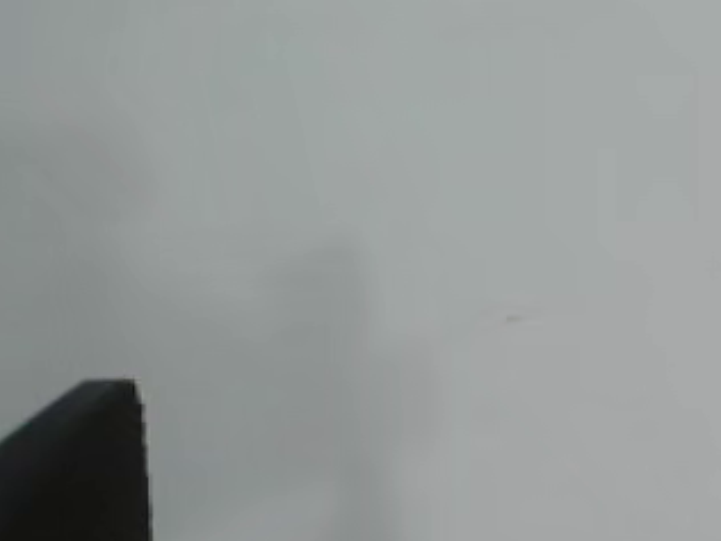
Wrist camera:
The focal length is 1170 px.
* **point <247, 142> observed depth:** 43 cm
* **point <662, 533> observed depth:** 33 cm
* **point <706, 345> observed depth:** 36 cm
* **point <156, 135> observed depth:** 44 cm
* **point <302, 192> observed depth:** 41 cm
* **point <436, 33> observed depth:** 45 cm
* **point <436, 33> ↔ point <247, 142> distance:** 9 cm
